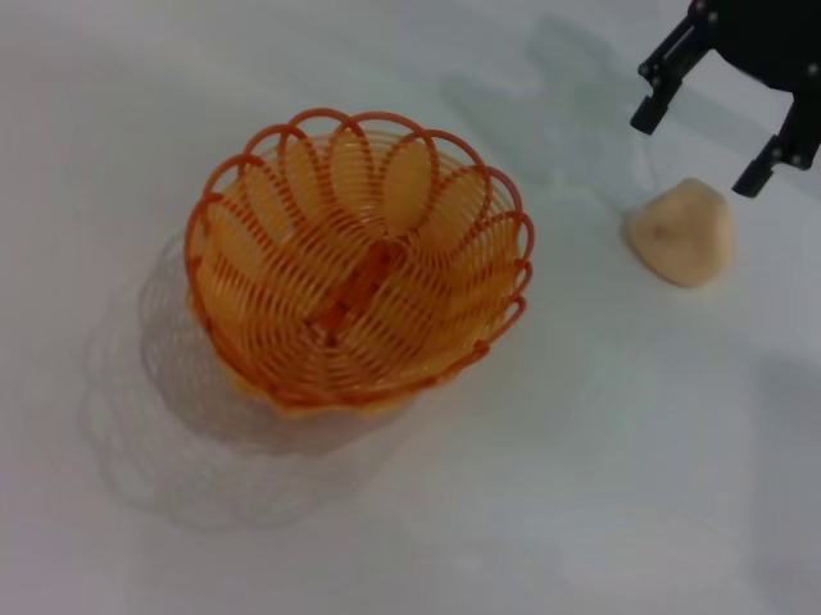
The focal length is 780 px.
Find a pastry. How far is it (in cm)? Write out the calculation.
Position in the image: (681, 232)
Endpoints: (640, 262), (731, 211)
Apparent span = √((731 − 640)² + (262 − 211)²) = 104 px
Physical span ≈ 5.5 cm
Depth = focal length × physical span / apparent span = 780 × 5.5 / 104 = 41.2 cm
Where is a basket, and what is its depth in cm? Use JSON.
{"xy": [359, 263], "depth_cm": 35.5}
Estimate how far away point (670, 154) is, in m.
0.53
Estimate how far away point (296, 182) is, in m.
0.34
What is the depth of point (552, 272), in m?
0.41
